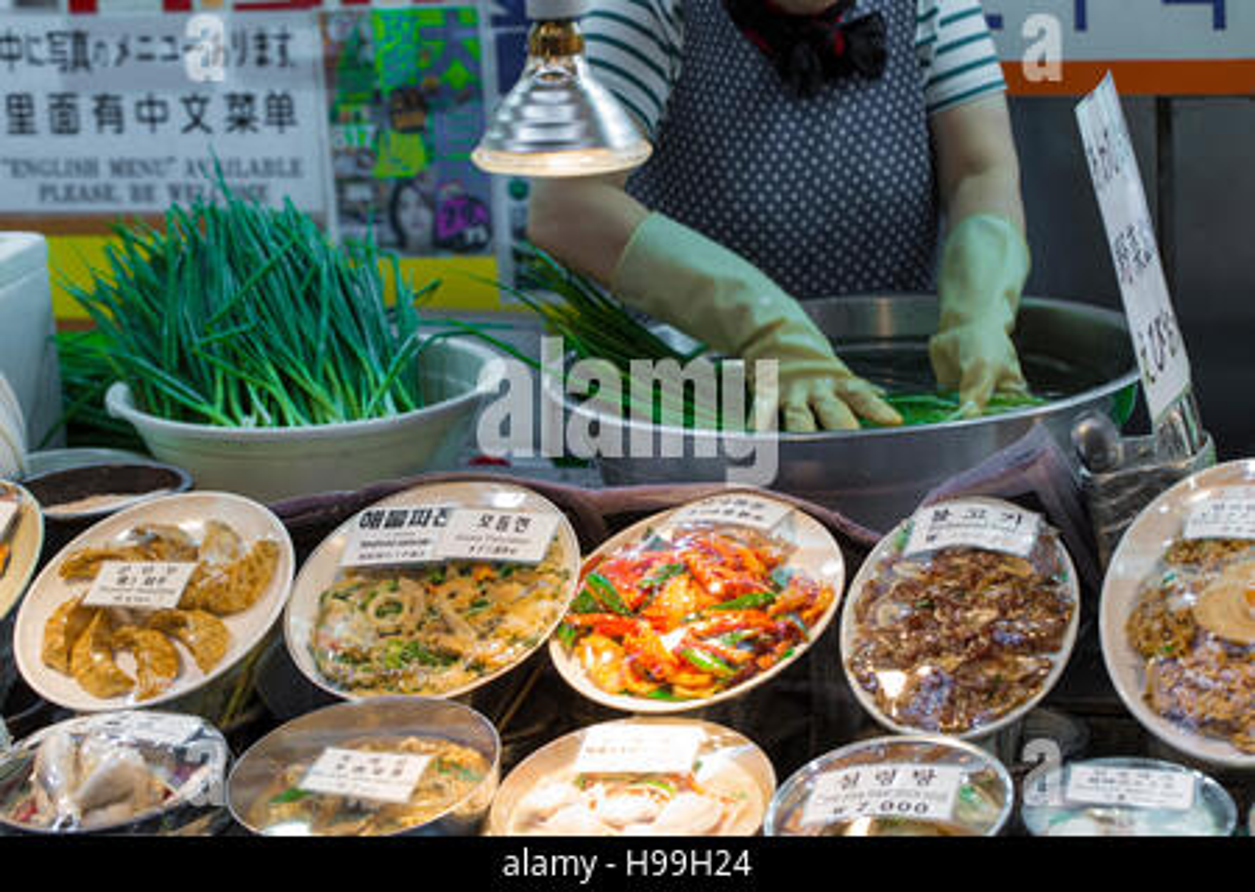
1. Let me check the distance from the white price tag near x=1133, y=249 to the yellow rubber glove near x=743, y=321. Measure in m.
0.55 metres
2. Say the depth of the bunch of green onion near x=255, y=319. Measure in m.
2.34 metres
3. Estimate the distance that separates the white plastic bowl near x=330, y=441 and the bunch of green onion near x=255, y=319. Measure in m.
0.23 metres
4. What's the physical length of the white price tag near x=1133, y=249, in m?
0.28 metres
5. Which has the larger depth value, the white price tag near x=1133, y=249 or the yellow rubber glove near x=743, y=321?
The yellow rubber glove
